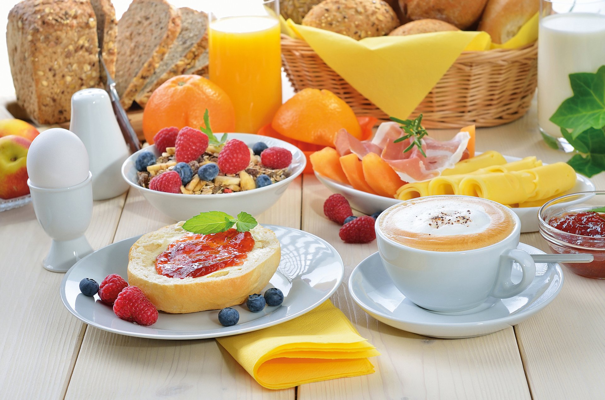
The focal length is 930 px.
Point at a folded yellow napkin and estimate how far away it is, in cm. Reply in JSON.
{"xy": [398, 61], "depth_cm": 100.1}
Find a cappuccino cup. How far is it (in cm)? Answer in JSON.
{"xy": [452, 250], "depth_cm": 62.1}
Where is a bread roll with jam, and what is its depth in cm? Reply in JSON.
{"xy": [204, 285], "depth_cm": 65.4}
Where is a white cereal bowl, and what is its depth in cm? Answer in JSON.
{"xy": [218, 200], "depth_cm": 79.1}
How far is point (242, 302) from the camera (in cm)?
67.8
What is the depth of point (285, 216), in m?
0.86
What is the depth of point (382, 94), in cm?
102.4
